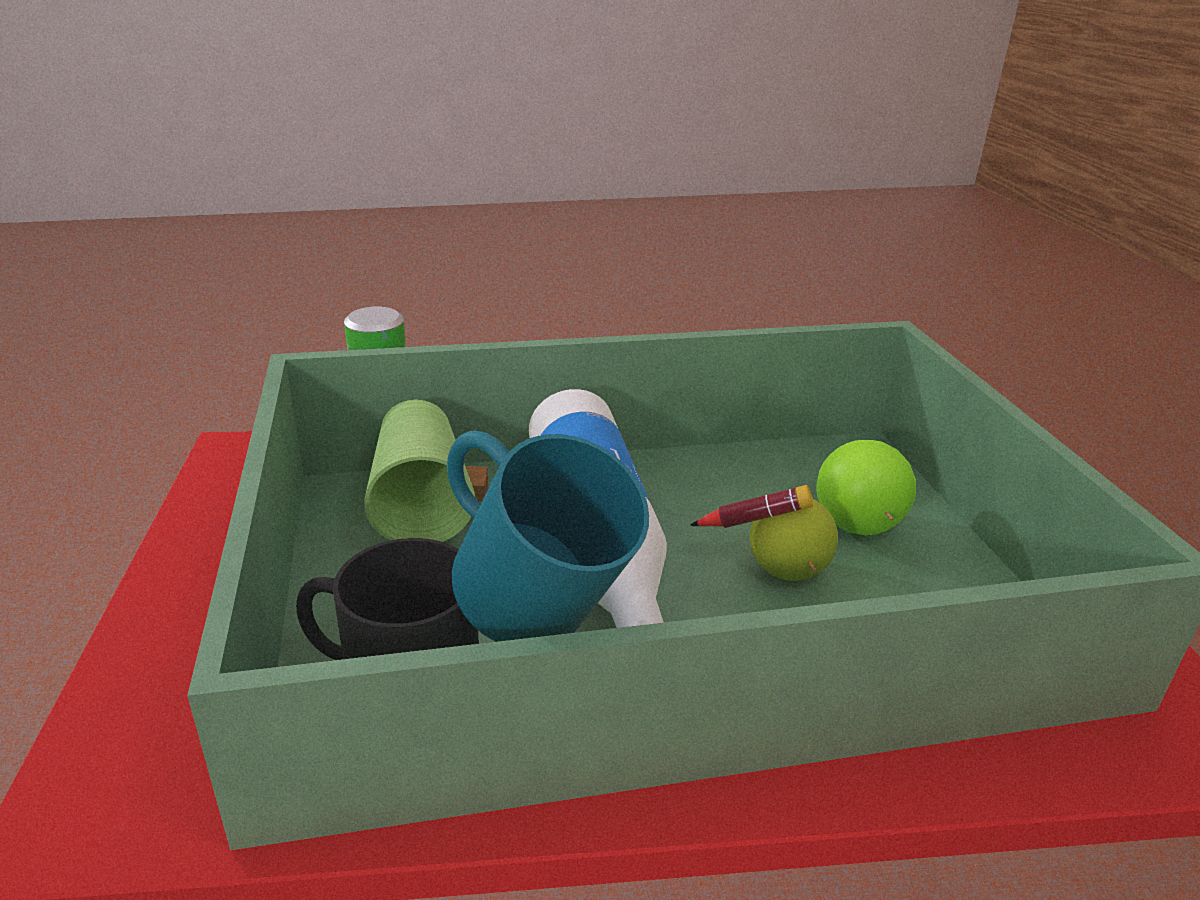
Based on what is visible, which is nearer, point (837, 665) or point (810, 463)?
point (837, 665)

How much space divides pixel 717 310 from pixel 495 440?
2.631m

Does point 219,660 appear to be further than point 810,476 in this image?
No

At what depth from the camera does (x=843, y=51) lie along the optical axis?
4131mm

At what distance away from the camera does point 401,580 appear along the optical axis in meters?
0.604

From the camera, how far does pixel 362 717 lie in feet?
1.559

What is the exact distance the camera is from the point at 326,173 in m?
3.824

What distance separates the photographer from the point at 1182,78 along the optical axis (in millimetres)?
3448

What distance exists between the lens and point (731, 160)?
13.965 feet

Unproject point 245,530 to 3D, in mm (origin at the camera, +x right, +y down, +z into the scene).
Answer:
(-220, 50, 562)

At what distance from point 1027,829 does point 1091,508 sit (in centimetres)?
23.3

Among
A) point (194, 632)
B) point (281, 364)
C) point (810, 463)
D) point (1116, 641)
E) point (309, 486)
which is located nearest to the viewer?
point (1116, 641)

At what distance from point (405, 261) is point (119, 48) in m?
1.354

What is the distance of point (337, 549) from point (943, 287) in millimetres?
3056

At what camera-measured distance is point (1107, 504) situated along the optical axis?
0.633m

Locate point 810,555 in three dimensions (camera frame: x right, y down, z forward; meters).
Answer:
(0.160, 0.080, 0.686)

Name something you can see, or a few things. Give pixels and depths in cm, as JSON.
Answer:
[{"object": "mug", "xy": [555, 516], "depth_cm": 57.3}, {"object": "marker", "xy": [758, 508], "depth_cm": 68.5}]

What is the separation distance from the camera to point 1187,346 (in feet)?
9.610
